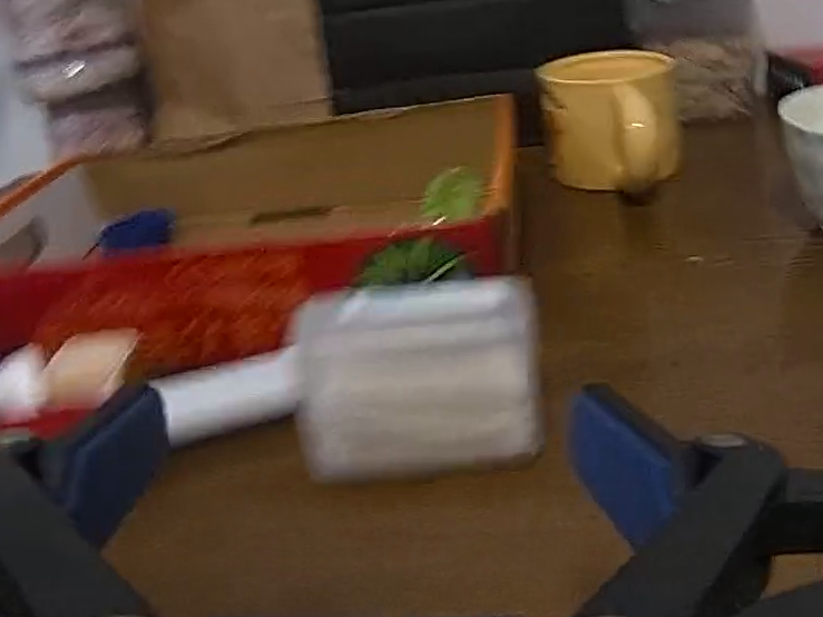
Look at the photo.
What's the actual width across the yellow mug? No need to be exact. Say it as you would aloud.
nine centimetres

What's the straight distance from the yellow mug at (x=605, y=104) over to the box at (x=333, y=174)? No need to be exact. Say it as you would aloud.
nineteen centimetres

